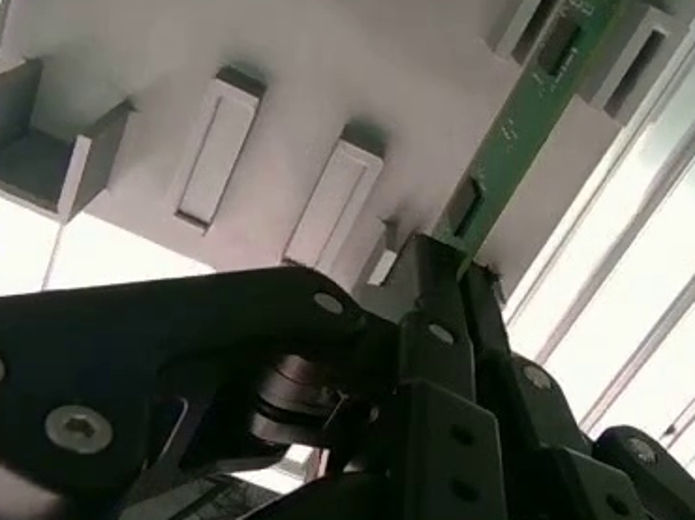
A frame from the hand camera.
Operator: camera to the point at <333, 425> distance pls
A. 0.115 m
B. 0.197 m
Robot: A
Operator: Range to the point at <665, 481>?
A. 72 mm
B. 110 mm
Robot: B
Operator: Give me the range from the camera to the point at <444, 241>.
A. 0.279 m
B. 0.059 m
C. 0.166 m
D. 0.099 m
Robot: C
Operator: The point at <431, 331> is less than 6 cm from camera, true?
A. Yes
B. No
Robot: B
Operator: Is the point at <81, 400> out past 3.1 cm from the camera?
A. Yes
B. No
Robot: A
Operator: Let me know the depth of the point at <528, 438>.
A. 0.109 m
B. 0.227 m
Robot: A
